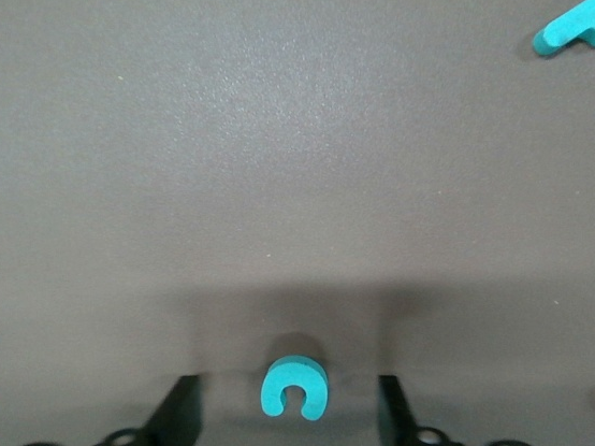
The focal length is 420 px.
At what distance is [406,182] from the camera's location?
150mm

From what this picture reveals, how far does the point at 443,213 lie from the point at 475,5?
7.4cm

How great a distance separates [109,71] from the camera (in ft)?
0.506

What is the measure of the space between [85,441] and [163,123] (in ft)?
0.413

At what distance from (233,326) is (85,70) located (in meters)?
0.108

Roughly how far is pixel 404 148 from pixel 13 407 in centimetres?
17.9

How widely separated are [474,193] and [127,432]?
0.442ft

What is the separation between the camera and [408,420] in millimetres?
120

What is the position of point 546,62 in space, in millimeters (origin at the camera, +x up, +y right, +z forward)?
(57, 89, 145)

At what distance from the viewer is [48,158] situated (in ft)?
0.515

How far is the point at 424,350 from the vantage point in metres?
0.153

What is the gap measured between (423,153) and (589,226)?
6.7cm

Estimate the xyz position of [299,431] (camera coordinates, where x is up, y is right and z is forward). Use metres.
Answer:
(-0.080, 0.001, 0.157)

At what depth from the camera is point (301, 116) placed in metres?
0.151

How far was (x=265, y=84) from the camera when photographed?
0.151 m

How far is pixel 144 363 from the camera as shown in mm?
159

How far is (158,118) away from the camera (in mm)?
154

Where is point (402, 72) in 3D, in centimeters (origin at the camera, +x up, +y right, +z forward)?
(5.4, 3.7, 14.8)
